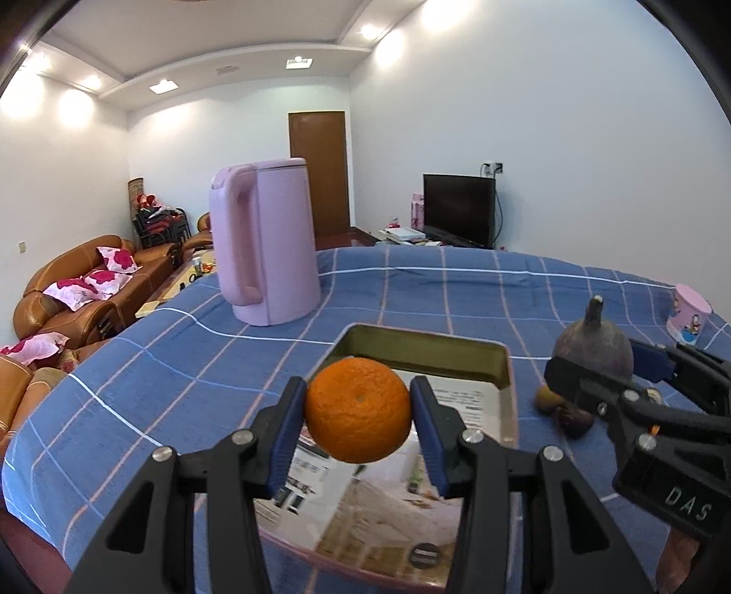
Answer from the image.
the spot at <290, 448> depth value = 9 cm
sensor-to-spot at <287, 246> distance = 33 cm
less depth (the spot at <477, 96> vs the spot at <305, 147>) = the spot at <477, 96>
